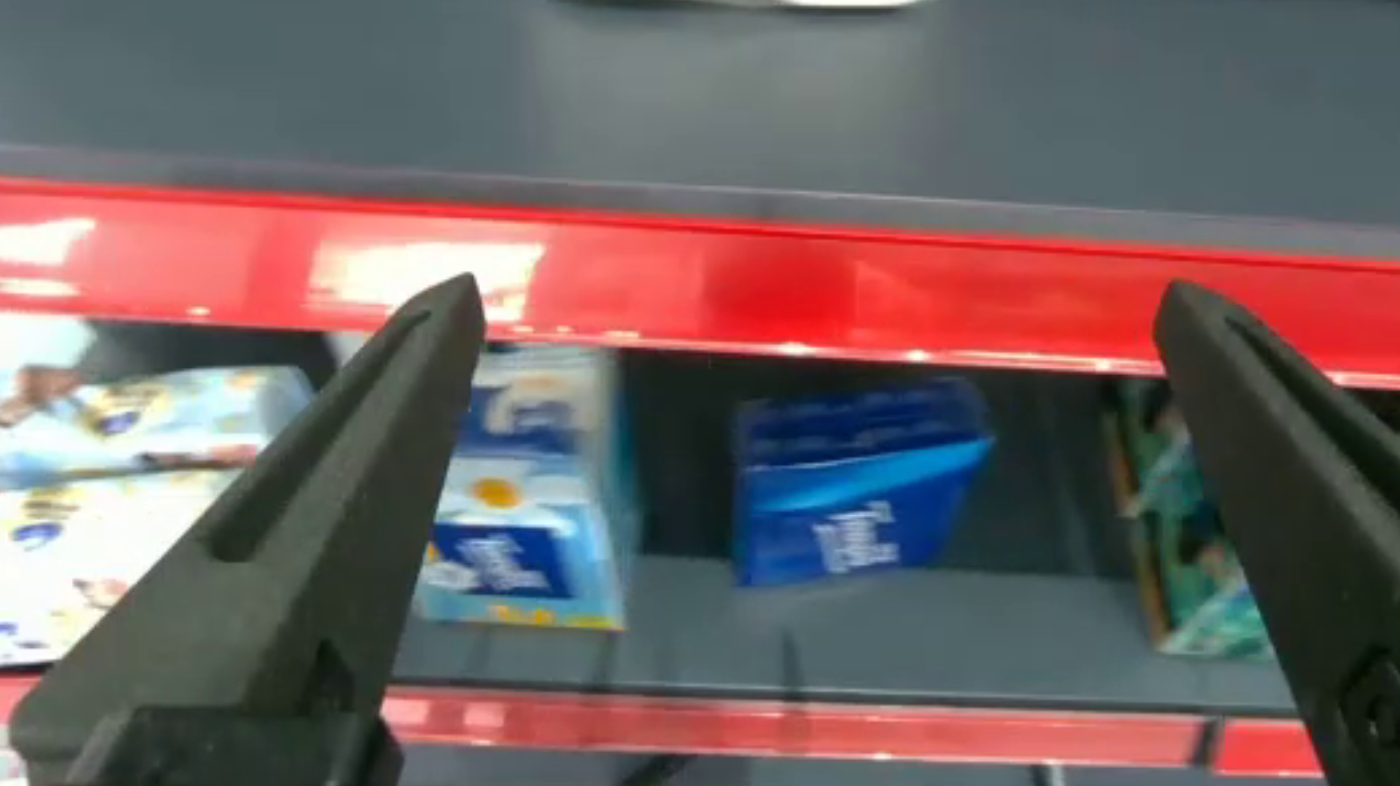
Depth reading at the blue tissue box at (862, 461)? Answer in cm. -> 52.4 centimetres
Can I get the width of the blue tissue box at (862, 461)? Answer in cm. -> 14.9 centimetres
